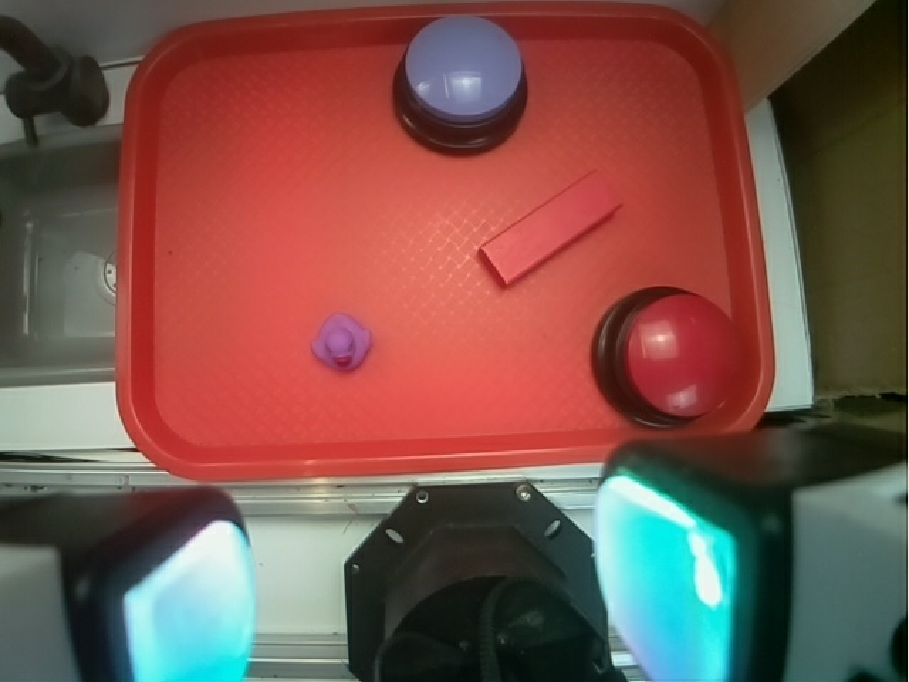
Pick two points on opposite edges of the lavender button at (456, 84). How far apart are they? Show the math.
Actual size: about 8.6 cm
Opposite edges: (394, 84), (526, 84)
Size in the image = 526 - 394 = 132 px
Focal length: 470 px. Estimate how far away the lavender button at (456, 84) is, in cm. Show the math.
Distance from the camera = focal length * actual size / size in the image = 470 * 8.6 / 132 = 30.6 cm
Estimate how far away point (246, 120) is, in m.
0.313
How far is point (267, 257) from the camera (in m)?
0.304
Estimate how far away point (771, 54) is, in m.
0.270
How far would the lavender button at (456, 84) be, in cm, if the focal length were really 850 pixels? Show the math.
Distance from the camera = focal length * actual size / size in the image = 850 * 8.6 / 132 = 55.4 cm
